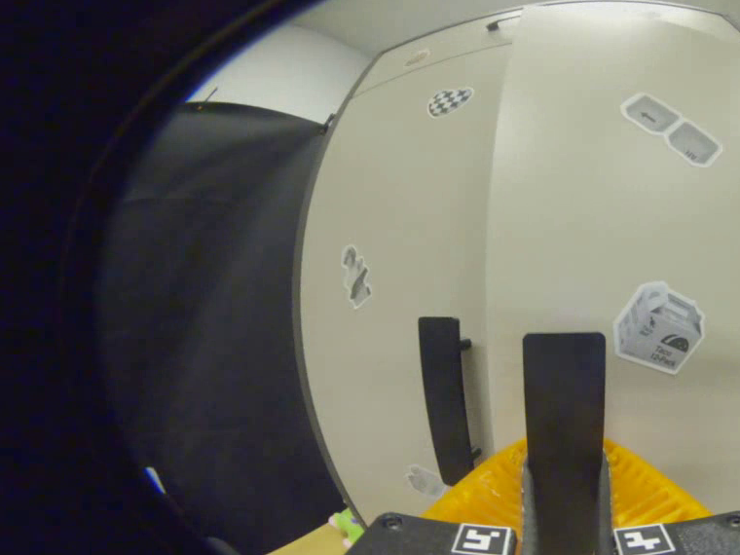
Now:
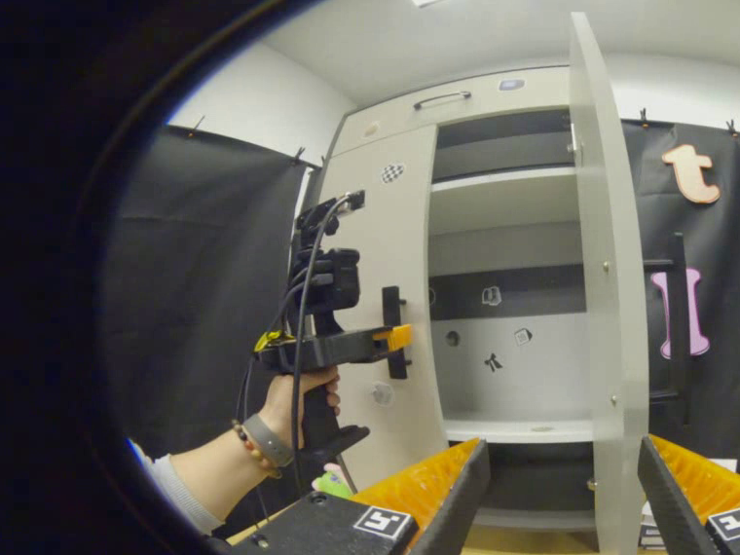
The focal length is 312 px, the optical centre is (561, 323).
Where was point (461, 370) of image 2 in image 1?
hidden
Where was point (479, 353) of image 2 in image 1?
hidden
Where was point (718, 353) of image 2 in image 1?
out of view
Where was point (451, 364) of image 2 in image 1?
hidden
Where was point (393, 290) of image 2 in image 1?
[451, 327]
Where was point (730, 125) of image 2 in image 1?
out of view
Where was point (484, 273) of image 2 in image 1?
hidden
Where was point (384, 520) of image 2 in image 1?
on the gripper
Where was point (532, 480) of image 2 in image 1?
hidden
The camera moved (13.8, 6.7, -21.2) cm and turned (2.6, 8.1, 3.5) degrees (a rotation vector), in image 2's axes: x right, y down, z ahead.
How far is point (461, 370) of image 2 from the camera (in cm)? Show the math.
Match in image 1: hidden, so can't triangulate
Estimated depth ≈ 74.6 cm
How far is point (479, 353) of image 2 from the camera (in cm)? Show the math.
Match in image 1: hidden, so can't triangulate
Estimated depth ≈ 74.3 cm
